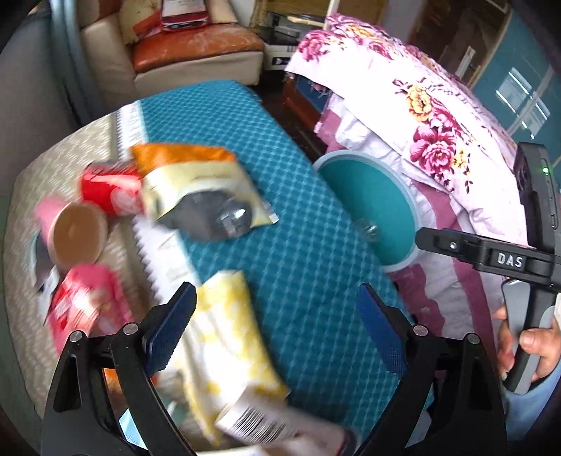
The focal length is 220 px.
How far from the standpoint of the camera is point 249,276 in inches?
7.75

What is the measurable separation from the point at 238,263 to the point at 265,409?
132 millimetres

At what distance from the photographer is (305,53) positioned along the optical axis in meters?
0.55

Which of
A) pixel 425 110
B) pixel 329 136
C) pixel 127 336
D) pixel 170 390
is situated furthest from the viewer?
pixel 329 136

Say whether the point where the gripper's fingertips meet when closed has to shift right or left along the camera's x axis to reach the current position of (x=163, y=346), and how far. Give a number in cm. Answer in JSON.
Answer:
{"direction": "left", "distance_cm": 4.5}

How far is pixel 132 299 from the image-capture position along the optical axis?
166 millimetres

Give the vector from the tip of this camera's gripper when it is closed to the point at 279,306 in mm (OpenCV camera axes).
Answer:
(4, 36, 59)

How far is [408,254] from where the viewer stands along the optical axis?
0.31 m

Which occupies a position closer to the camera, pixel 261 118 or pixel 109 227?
pixel 109 227

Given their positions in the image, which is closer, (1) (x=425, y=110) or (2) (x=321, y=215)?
(2) (x=321, y=215)

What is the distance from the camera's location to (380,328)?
0.260ft

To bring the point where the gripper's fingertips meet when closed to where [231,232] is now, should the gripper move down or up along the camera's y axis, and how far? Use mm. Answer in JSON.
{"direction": "up", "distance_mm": 31}

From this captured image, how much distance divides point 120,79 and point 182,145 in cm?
88.9

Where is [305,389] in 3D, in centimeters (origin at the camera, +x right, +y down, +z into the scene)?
(2.9, 14.8, 15.7)

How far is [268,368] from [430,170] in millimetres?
462

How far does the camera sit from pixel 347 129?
50.9 cm

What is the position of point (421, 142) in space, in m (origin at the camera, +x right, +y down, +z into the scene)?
(0.316, -0.183, 0.358)

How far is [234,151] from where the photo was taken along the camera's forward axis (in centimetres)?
26.3

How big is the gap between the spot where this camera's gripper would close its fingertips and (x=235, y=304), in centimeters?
5.2

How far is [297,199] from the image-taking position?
24.4 centimetres

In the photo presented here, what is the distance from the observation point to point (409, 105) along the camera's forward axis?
0.36 meters

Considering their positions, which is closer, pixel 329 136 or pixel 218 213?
pixel 218 213

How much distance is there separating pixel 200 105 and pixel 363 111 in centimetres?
38.7

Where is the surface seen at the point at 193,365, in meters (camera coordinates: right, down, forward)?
(-0.070, 0.117, 0.149)

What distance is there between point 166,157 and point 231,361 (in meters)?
0.18

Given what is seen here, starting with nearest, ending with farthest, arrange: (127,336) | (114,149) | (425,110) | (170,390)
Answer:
(127,336), (170,390), (114,149), (425,110)

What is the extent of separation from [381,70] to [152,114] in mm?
538
